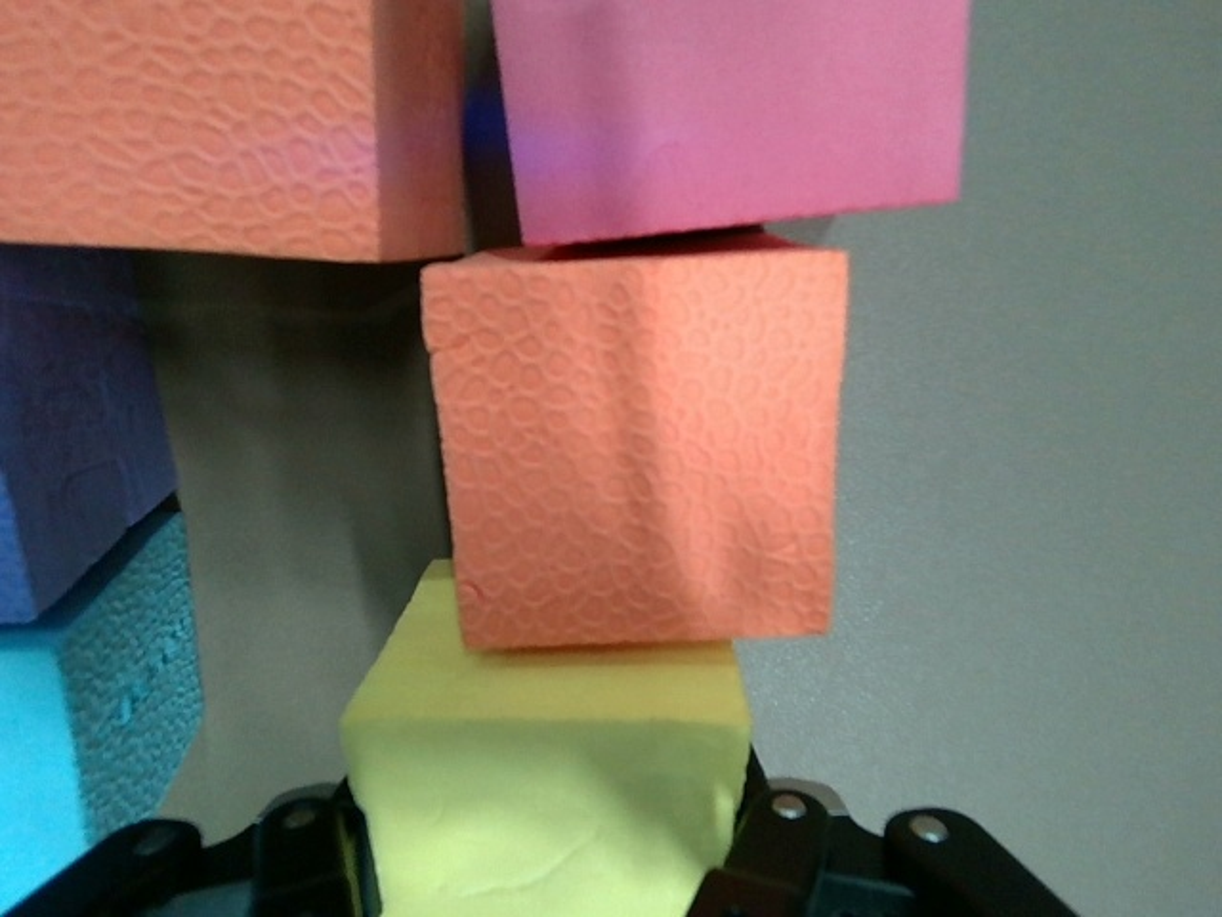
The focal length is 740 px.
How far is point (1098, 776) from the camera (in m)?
0.203
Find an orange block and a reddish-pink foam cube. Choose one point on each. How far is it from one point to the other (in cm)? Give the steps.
Orange block: pixel (638, 396), depth ~ 10.8 cm
Reddish-pink foam cube: pixel (669, 115), depth ~ 9.8 cm
Offset across the image ~ 3.7 cm
Depth offset = 10.8 - 9.8 = 1.0 cm
Distance = sqrt(offset across the image**2 + depth offset**2) = sqrt(3.7**2 + 1.0**2) = 3.8 cm
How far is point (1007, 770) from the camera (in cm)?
20.2
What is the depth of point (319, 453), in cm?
17.3
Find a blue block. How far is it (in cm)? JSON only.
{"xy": [100, 679], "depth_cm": 13.6}
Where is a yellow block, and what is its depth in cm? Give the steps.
Position in the image: (554, 782)
Edges: (342, 739), (749, 739)
Apparent span = 749 - 342 = 407 px
Actual span ~ 6.3 cm
Depth = focal length * actual span / apparent span = 740 * 6.3 / 407 = 11.5 cm
